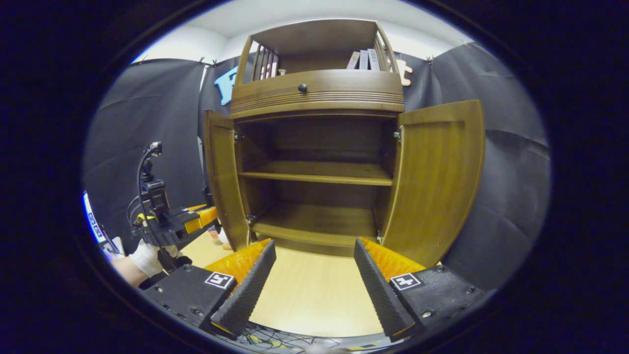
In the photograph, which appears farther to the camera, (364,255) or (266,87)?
(266,87)

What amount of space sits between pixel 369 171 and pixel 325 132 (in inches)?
13.32

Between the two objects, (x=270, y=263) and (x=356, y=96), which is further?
(x=356, y=96)

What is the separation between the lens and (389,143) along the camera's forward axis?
47.9cm

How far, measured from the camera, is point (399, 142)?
362 millimetres

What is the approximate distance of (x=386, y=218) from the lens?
45.8cm

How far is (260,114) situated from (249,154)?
195 millimetres

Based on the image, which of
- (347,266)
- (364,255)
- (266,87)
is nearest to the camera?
(364,255)

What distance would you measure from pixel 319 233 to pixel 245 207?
0.312m

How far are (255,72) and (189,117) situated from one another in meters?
0.625

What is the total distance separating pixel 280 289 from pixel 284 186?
0.587 meters

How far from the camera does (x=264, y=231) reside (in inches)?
23.06

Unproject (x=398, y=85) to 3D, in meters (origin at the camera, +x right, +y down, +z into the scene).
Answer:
(0.233, -0.302, 0.314)

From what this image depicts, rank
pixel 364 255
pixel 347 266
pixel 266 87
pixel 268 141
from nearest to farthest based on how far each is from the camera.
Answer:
1. pixel 364 255
2. pixel 266 87
3. pixel 347 266
4. pixel 268 141

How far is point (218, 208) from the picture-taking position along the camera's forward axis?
373mm

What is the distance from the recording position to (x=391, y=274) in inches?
3.13

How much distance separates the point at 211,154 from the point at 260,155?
1.017 ft

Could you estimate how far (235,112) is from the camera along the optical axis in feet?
1.399

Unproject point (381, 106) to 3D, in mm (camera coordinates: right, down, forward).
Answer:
(174, -221, 346)

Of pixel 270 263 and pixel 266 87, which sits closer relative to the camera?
pixel 270 263

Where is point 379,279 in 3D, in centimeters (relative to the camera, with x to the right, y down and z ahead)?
(4.1, 7.1, 7.6)

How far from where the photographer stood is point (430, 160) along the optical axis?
0.235 metres

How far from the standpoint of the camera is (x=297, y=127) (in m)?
0.739
